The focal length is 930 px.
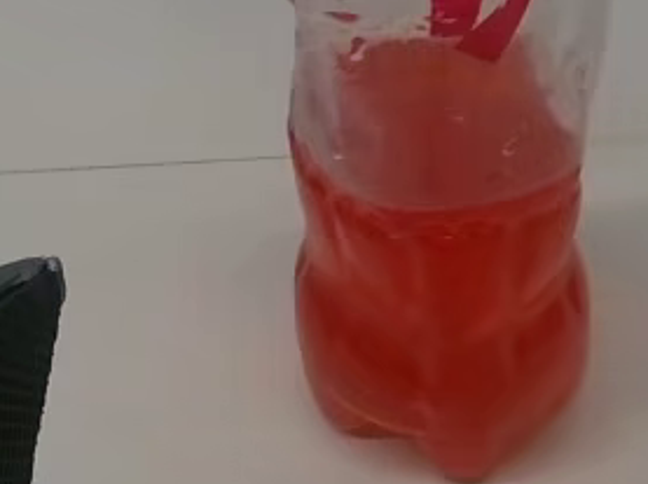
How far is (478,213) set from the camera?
0.503ft

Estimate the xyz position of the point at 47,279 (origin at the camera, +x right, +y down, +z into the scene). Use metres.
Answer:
(-0.030, 0.004, 0.099)

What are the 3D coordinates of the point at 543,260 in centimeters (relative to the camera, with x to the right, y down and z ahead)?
(3.9, 0.3, 16.6)

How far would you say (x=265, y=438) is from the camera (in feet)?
0.681

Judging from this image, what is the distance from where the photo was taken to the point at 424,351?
170mm

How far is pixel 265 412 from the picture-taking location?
213 mm

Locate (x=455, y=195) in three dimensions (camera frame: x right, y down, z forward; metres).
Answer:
(0.021, -0.008, 0.152)

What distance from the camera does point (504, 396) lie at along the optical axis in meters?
0.177

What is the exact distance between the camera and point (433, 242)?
157 mm

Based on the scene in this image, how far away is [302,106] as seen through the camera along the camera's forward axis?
0.164 m

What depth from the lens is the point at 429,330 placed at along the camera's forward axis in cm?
16.8

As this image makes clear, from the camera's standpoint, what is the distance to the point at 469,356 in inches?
6.70

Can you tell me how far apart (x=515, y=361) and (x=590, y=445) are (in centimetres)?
4.0
